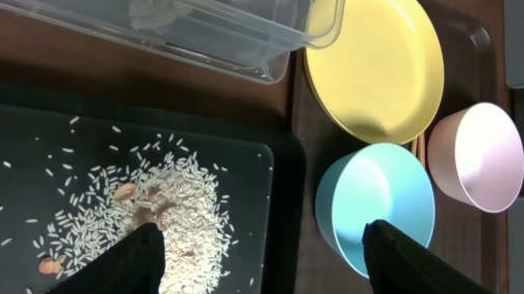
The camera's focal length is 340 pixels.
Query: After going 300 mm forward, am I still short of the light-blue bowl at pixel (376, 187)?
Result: No.
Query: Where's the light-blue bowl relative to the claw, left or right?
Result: The light-blue bowl? right.
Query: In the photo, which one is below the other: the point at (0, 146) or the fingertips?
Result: The fingertips appear below the point at (0, 146) in the photo.
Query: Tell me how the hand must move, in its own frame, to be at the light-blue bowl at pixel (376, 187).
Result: Move 116 mm right, 135 mm down and 201 mm forward.
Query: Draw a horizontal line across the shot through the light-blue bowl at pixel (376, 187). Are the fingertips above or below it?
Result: The fingertips appear below the light-blue bowl at pixel (376, 187) in the shot.
